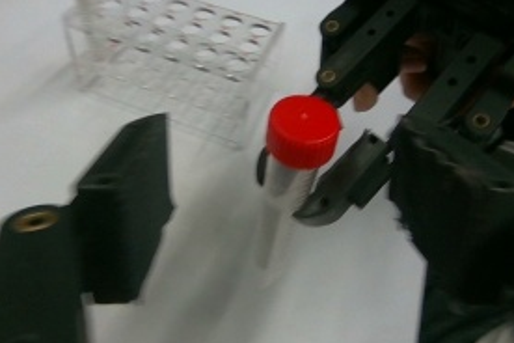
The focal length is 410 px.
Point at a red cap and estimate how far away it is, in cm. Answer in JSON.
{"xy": [302, 133], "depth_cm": 11.3}
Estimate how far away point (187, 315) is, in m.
0.24
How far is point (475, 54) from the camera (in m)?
0.14
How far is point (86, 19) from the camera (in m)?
0.30
